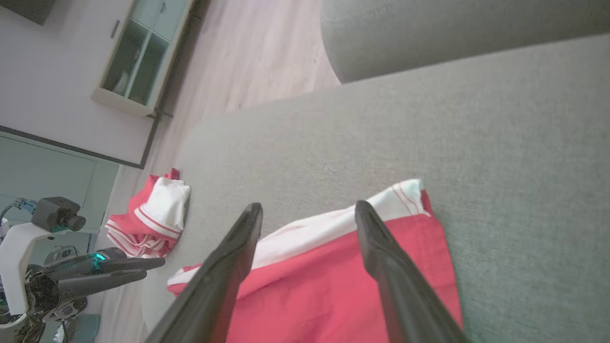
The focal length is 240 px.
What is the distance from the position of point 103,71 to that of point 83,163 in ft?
4.542

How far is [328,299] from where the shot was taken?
184 mm

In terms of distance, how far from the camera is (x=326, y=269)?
0.189 m

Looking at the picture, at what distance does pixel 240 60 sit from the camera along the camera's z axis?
1303 mm

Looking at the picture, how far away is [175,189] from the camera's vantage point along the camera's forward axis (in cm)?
43.5

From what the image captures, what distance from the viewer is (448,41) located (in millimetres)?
306

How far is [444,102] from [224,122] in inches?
15.23

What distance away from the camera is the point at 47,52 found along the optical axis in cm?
151.3

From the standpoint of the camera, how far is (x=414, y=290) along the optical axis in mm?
65

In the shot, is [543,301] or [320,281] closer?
[543,301]

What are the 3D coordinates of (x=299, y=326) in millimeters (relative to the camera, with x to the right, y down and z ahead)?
(-4, 109, 187)

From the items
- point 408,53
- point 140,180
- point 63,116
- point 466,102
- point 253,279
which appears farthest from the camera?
point 140,180

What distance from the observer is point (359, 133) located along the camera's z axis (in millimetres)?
230

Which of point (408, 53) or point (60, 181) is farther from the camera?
point (60, 181)

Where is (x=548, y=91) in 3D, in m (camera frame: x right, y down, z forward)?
(0.160, -0.065, 0.146)

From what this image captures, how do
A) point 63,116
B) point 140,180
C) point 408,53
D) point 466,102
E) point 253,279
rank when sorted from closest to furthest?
1. point 466,102
2. point 253,279
3. point 408,53
4. point 63,116
5. point 140,180

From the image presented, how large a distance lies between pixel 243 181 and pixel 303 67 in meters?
0.763

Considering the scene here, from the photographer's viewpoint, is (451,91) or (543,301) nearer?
(543,301)

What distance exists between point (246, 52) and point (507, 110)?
140.8cm

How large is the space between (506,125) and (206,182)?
0.403 m

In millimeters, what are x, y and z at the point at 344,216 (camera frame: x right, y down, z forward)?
(31, 21, 187)

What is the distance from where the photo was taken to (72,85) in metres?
1.643

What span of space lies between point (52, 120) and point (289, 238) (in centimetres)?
233.2
